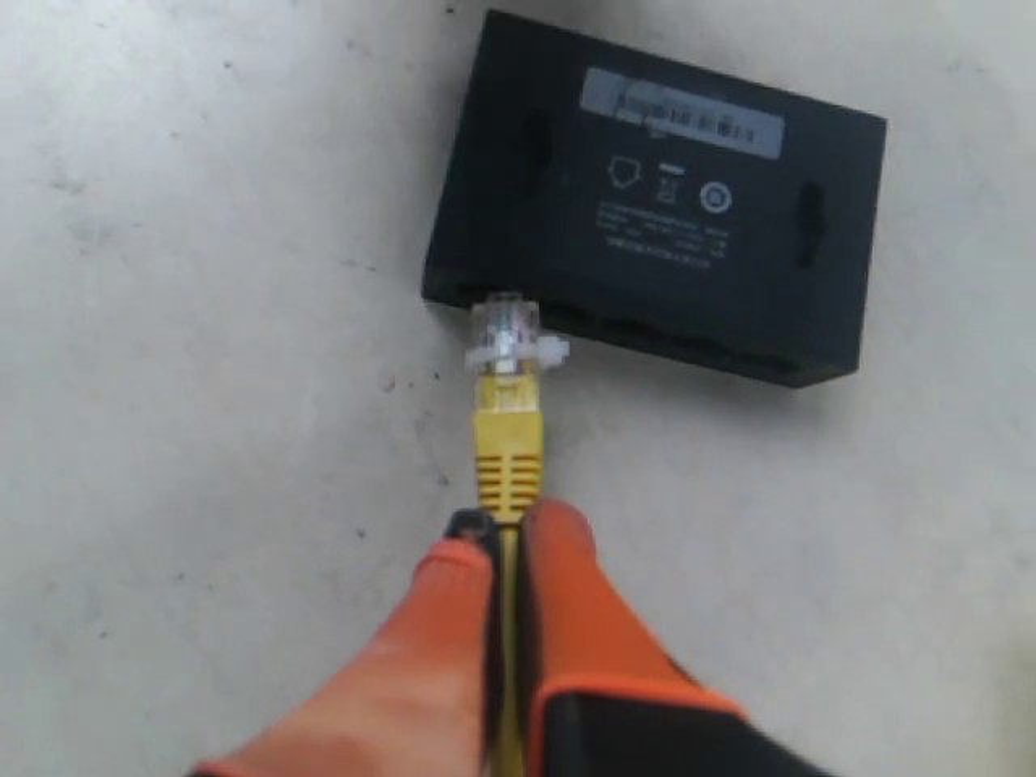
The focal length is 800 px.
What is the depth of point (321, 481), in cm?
15.2
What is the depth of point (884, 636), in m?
0.161
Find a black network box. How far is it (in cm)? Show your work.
Pixel: (656, 193)
Edge pixels: (452, 153), (869, 253)
Apparent span = sqrt((869 - 452)**2 + (253 - 153)**2) = 429 px
Actual span ~ 8.0 cm
Distance from the camera = focal length * actual span / apparent span = 800 * 8.0 / 429 = 14.9 cm
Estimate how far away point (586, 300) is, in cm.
14.2
